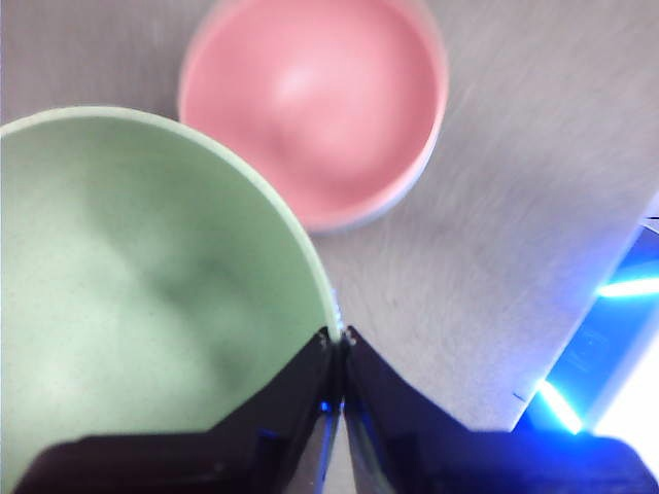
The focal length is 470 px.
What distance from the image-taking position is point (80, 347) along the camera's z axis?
170 mm

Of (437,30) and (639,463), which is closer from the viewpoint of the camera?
(639,463)

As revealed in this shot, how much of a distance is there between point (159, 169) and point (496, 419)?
0.285m

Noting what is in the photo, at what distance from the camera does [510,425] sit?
0.326 meters

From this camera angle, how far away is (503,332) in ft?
1.088

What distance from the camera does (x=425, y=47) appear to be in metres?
0.289

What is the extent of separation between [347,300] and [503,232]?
12.3cm

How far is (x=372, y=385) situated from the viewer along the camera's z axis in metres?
0.095

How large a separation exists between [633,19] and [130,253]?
36.9 cm

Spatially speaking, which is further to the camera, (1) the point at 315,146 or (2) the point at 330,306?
(1) the point at 315,146

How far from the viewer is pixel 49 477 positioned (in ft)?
0.172

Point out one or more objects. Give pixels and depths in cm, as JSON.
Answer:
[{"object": "green bowl", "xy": [145, 310], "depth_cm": 17.4}]

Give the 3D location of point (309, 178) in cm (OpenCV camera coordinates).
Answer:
(-2.0, -4.9, 33.1)

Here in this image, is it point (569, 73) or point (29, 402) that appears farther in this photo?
point (569, 73)

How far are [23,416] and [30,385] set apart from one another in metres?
0.010

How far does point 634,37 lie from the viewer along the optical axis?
332 mm

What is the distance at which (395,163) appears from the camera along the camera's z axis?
316 mm

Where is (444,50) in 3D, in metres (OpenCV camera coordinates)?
(0.080, -0.148, 0.353)
